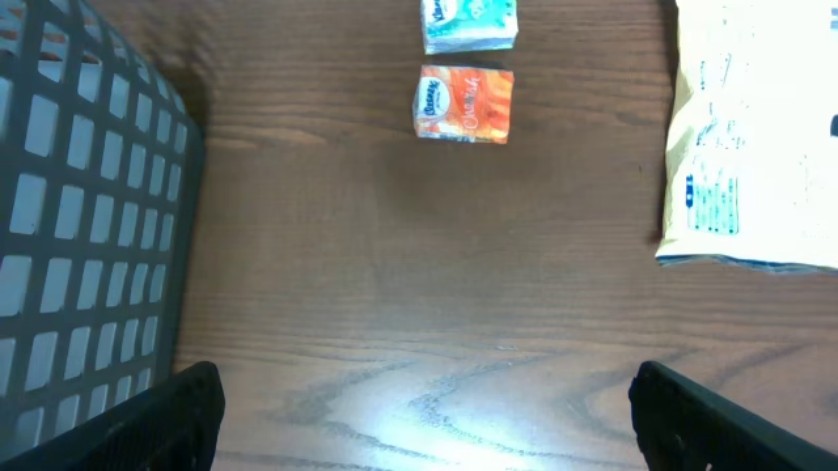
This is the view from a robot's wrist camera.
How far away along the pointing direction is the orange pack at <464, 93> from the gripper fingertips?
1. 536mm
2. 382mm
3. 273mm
3
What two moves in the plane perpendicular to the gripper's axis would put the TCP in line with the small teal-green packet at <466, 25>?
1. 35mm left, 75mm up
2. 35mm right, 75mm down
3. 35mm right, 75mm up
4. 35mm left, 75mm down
3
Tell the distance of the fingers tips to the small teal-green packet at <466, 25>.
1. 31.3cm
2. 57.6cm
1
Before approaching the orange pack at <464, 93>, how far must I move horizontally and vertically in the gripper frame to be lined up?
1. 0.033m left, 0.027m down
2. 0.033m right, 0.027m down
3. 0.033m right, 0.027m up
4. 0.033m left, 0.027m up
3
